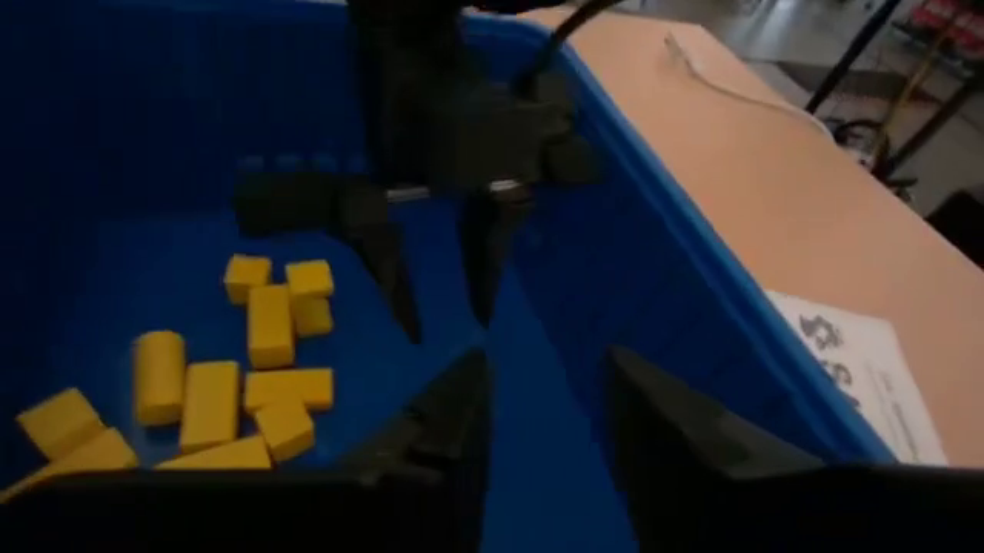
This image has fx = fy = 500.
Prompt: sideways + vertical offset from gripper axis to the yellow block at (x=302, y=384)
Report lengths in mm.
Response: Left by 159 mm, down by 152 mm

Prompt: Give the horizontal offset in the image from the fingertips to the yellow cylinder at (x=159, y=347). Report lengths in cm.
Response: Left by 25.2 cm

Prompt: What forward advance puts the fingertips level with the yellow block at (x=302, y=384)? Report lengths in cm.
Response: 22.7 cm

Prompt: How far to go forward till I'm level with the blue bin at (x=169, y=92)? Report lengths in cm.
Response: 30.3 cm

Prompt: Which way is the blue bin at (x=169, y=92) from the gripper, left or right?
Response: Left

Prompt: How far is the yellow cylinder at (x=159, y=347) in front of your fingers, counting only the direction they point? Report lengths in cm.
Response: 21.6 cm

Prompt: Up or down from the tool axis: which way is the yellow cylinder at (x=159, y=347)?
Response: Down

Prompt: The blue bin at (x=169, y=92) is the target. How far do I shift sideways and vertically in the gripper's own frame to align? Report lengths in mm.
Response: Left by 260 mm, up by 55 mm

